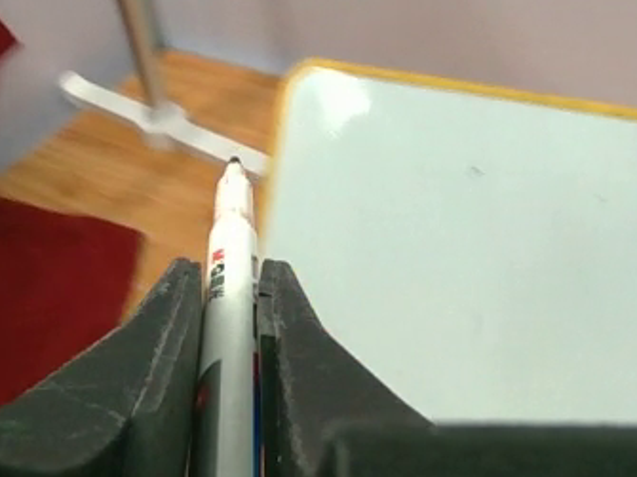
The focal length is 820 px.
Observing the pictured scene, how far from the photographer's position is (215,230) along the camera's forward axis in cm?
16.2

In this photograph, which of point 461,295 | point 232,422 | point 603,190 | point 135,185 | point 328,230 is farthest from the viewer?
point 135,185

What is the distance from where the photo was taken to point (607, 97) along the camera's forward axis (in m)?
0.77

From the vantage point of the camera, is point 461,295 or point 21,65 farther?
point 21,65

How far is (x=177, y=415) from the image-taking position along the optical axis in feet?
0.32

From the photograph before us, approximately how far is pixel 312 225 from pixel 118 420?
0.45 m

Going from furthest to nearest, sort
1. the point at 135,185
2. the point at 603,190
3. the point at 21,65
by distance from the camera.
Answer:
the point at 21,65, the point at 135,185, the point at 603,190

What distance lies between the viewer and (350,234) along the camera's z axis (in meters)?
0.51

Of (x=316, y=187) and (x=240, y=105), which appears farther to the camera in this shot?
(x=240, y=105)

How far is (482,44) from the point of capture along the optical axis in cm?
81.3

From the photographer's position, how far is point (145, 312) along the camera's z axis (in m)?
0.12

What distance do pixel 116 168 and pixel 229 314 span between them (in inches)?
31.01

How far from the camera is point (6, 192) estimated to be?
0.88m

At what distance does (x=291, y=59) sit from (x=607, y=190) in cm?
59.1

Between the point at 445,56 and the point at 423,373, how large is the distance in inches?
17.61

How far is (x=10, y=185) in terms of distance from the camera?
0.89 metres

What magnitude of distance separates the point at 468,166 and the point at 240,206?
32.5 centimetres

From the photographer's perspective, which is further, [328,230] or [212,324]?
[328,230]

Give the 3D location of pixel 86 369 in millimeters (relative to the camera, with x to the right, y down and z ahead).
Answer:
(-27, 15, 93)

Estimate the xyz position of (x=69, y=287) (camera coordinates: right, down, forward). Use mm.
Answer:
(-230, 45, 745)

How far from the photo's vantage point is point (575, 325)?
0.46m

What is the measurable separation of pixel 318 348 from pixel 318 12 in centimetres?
84.8

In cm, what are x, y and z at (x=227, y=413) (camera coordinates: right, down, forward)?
(-1.2, 2.3, 11.1)
